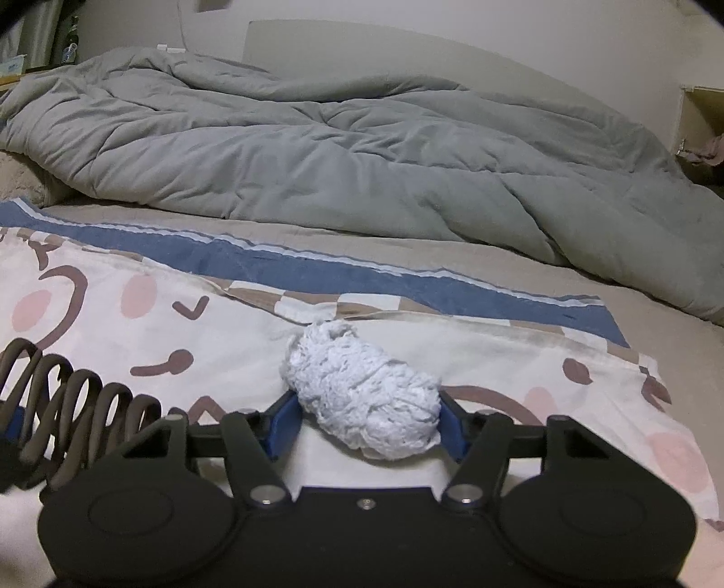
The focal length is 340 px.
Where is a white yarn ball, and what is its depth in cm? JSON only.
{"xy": [368, 399], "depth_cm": 13.1}
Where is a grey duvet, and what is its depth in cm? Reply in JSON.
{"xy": [416, 158], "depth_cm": 39.4}
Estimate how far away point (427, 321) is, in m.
0.211
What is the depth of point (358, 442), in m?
0.131
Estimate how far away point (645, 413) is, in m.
0.160
